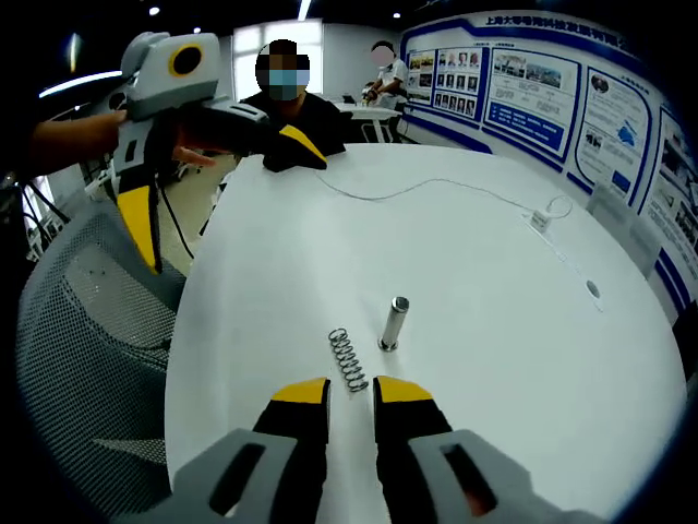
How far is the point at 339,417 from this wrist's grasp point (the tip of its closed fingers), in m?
0.047

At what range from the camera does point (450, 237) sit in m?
0.298

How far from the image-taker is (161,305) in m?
0.211

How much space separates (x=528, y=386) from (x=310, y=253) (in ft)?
0.897

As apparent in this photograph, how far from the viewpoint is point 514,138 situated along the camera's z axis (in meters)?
1.683

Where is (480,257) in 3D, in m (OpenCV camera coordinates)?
(0.169, -0.017, 0.272)

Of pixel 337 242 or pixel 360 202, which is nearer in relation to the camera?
pixel 337 242

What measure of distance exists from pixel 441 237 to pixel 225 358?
0.958 feet

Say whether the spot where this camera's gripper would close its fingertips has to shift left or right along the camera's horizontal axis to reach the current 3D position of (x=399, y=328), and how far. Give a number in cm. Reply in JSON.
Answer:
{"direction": "right", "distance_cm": 3.0}

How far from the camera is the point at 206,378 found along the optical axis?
0.493 ft

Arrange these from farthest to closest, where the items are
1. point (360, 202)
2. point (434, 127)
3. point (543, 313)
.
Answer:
point (434, 127)
point (360, 202)
point (543, 313)

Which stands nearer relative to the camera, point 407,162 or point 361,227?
point 361,227

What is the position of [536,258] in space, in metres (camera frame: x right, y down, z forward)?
(0.288, -0.019, 0.278)

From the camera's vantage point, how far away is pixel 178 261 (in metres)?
1.346

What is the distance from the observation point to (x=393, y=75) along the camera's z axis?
1798 mm

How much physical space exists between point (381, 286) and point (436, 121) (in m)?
3.741

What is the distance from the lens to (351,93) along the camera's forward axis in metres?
3.404

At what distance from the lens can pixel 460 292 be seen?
228mm

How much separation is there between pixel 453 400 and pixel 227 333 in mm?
202

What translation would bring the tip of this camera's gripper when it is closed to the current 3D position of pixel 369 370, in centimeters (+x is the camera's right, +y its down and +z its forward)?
(0.9, 1.7, 4.3)

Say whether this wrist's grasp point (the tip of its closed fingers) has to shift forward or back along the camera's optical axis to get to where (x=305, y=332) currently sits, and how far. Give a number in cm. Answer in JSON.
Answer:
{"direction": "forward", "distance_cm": 6.6}

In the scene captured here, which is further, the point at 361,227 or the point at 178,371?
the point at 361,227

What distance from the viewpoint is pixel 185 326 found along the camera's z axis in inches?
7.21

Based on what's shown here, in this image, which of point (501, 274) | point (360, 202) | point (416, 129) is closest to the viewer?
point (501, 274)

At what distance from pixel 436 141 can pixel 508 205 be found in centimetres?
340.8

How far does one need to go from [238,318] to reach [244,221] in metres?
0.180

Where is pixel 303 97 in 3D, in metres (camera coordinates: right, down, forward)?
(-0.189, -0.661, 0.687)
